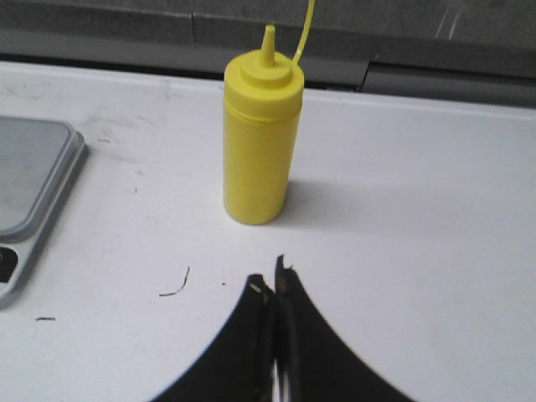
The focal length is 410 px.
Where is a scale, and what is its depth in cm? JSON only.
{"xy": [42, 152], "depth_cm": 40.3}
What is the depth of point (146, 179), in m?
0.441
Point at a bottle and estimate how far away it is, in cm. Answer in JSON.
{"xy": [265, 81], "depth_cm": 29.0}
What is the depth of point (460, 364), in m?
0.343
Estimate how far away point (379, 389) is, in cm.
6.2
